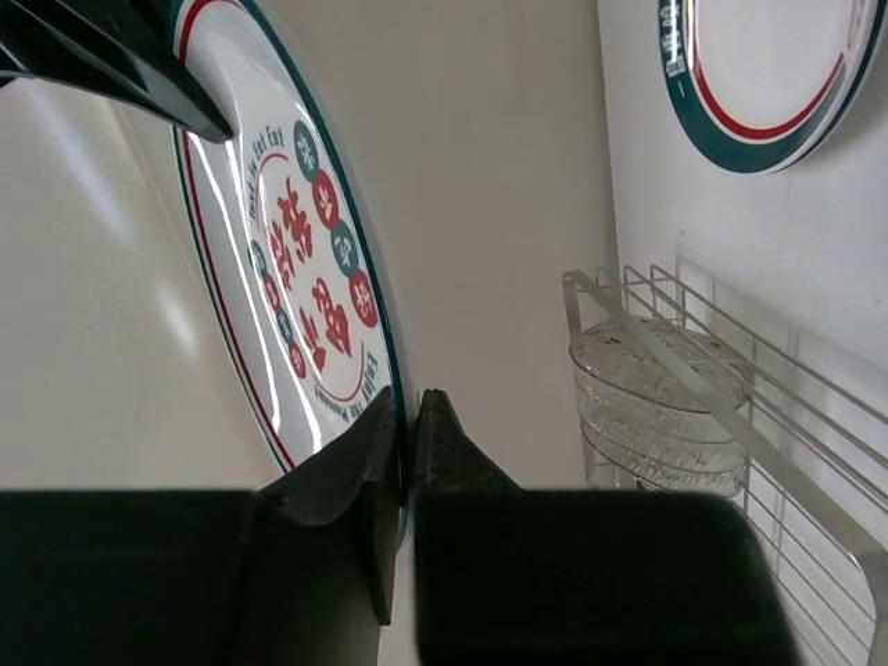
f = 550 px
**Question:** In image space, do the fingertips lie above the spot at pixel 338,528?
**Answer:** Yes.

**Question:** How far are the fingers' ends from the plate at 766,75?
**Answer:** roughly 0.334 metres

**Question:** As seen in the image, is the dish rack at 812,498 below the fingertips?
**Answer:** Yes.

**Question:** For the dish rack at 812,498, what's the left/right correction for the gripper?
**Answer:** That's 0.179 metres right.

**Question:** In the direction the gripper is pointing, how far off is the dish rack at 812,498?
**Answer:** That'd be 0.019 metres.

